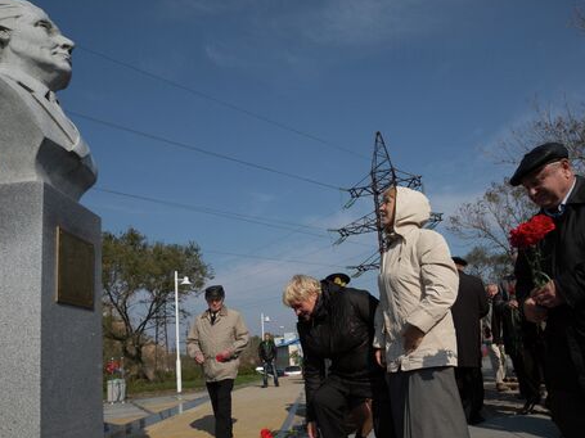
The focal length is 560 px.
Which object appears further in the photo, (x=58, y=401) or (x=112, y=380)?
(x=112, y=380)

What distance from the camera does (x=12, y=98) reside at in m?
3.89

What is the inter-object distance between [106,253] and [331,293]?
35175 millimetres

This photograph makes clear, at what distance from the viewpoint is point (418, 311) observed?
3.30 metres

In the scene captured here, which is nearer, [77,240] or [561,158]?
[561,158]

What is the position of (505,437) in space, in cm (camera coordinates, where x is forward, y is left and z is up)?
(552, -214, -219)

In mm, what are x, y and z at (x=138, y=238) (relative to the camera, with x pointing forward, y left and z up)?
(41851, 11515, -1452)

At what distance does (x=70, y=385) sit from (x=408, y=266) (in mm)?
2354

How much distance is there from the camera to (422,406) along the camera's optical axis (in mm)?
3230

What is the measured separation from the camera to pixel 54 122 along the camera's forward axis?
4178 mm

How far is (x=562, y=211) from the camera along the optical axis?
2754mm

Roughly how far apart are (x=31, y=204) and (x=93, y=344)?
3.90 feet

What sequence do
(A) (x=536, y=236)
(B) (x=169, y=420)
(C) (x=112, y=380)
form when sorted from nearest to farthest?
(A) (x=536, y=236) < (B) (x=169, y=420) < (C) (x=112, y=380)

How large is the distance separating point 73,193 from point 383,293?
2.59m

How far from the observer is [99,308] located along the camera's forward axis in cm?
447

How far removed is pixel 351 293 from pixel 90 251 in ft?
6.99

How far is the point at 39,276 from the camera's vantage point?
3469 mm

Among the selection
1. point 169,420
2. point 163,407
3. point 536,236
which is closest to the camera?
point 536,236

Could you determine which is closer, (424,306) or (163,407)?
(424,306)

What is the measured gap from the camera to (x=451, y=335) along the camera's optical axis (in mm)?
3394

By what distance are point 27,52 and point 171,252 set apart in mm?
37794

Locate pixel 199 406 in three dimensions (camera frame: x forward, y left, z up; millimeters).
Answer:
(13810, 2289, -4654)

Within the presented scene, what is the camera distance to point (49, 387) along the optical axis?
3.40 m
